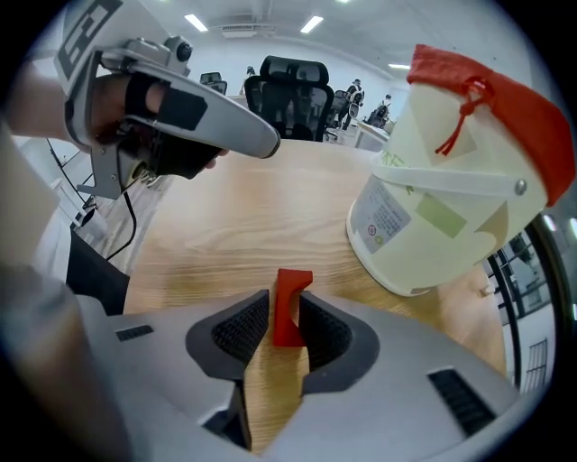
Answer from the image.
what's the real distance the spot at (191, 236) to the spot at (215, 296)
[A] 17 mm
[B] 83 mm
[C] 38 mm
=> B
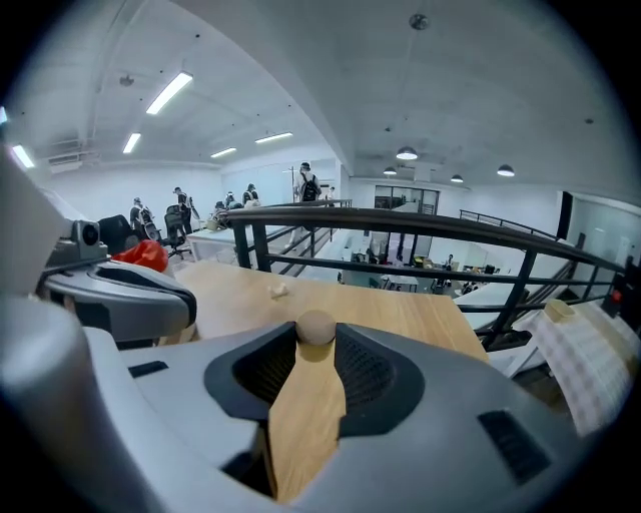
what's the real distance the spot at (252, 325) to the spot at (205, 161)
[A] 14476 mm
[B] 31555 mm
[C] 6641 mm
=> C
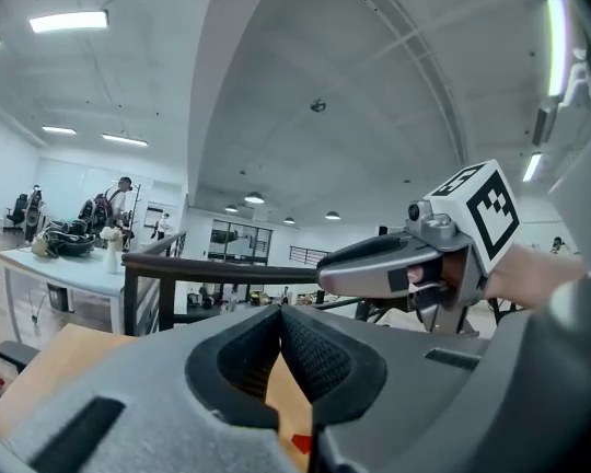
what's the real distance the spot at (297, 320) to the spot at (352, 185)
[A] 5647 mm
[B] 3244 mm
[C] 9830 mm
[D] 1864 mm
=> A
